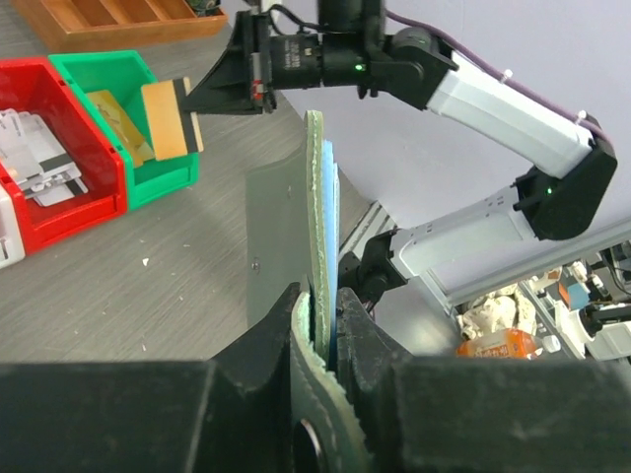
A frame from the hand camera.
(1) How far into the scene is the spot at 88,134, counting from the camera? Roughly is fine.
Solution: 46 cm
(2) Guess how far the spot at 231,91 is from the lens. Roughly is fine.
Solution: 46 cm
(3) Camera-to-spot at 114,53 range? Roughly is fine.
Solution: 53 cm
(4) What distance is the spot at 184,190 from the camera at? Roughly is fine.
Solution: 61 cm
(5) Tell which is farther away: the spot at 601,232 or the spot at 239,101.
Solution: the spot at 601,232
